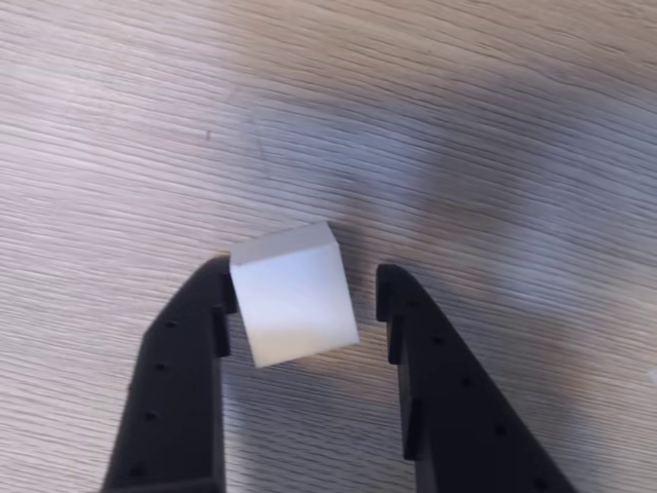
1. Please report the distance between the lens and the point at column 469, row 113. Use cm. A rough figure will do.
The point at column 469, row 113 sits about 13 cm away.
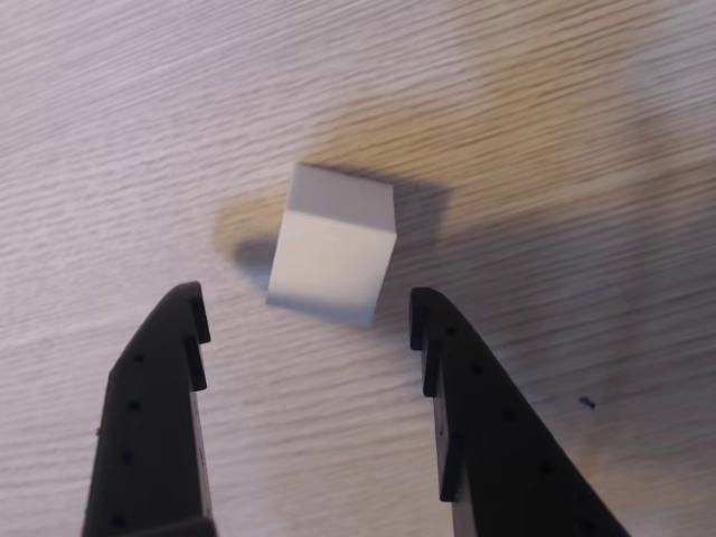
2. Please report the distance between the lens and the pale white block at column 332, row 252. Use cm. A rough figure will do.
The pale white block at column 332, row 252 sits about 11 cm away.
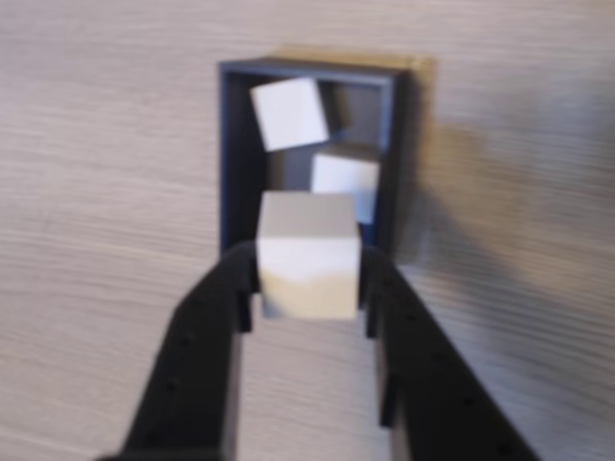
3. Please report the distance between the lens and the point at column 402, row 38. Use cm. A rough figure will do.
The point at column 402, row 38 sits about 15 cm away.
